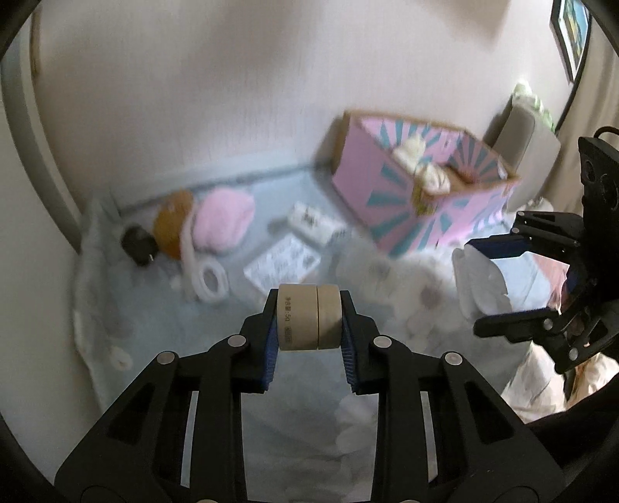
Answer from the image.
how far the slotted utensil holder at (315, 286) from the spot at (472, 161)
slotted utensil holder not visible
